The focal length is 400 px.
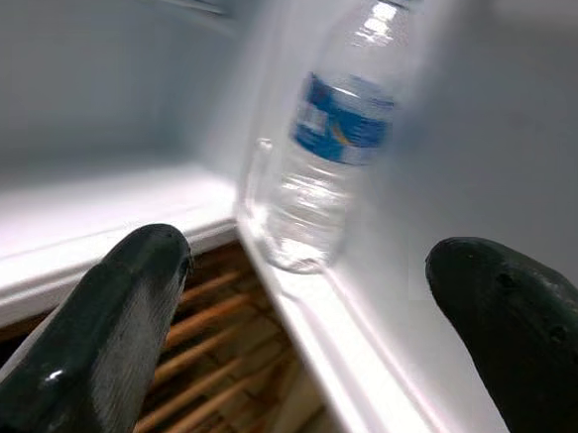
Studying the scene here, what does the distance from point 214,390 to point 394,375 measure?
0.32 meters

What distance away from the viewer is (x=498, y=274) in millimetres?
74

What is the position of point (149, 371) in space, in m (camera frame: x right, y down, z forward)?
(-0.028, 0.031, 0.079)

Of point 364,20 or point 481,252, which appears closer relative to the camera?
point 481,252

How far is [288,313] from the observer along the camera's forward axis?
284 mm

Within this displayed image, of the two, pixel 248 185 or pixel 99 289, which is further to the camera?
pixel 248 185

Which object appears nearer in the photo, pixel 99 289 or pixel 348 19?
pixel 99 289

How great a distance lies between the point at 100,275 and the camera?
69 millimetres

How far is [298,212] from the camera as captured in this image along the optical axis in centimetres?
29.3

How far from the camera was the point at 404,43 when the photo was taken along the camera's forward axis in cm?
22.5

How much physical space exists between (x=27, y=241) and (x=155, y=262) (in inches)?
11.97

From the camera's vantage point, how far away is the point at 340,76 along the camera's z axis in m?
0.23

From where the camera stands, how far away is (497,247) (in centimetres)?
8.3

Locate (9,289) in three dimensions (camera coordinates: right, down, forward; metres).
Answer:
(-0.198, 0.052, 0.280)

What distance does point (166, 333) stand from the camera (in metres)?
0.09

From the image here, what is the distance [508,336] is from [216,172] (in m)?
0.43

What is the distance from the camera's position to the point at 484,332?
83 mm

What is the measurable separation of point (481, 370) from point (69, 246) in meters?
0.33

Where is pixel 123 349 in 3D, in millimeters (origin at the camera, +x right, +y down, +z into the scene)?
(-27, 21, 64)

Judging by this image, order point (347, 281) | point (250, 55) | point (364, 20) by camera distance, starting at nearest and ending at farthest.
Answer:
point (364, 20), point (347, 281), point (250, 55)

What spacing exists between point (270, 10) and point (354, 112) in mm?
202

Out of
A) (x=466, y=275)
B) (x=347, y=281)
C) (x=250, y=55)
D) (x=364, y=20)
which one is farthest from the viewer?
(x=250, y=55)

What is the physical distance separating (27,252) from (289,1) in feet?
1.00
